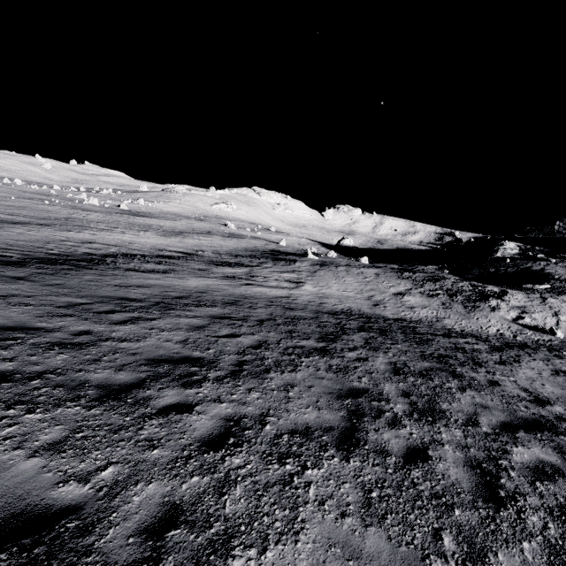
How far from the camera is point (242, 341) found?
339 inches

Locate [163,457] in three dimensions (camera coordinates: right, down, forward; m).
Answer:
(-1.61, 2.34, 3.79)

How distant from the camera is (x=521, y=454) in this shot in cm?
529

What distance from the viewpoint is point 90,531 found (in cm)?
277

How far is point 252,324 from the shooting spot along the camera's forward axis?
1059cm

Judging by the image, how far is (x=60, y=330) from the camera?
718 centimetres

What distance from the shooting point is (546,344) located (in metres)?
16.5

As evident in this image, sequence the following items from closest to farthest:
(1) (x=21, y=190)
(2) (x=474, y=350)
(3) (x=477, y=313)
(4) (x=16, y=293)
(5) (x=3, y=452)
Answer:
(5) (x=3, y=452)
(4) (x=16, y=293)
(2) (x=474, y=350)
(3) (x=477, y=313)
(1) (x=21, y=190)

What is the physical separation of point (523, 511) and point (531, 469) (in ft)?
4.37

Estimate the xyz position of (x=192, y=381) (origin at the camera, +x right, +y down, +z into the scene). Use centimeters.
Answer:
(-187, 204, 585)

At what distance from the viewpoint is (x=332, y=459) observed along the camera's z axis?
4340mm

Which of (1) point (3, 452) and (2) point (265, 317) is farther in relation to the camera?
(2) point (265, 317)

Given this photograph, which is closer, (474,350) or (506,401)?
(506,401)

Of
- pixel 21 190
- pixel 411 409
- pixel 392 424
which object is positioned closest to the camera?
pixel 392 424

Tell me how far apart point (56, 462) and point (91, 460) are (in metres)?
0.37

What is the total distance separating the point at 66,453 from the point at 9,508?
0.76 meters

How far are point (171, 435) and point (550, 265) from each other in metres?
51.5

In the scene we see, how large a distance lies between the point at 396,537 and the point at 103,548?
10.1 feet

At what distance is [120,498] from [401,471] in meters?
3.83

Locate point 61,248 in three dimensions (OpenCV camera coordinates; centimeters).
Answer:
(-1470, -226, 1878)

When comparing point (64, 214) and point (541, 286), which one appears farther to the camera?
point (64, 214)

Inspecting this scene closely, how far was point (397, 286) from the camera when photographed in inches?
966

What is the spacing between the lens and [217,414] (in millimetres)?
4918
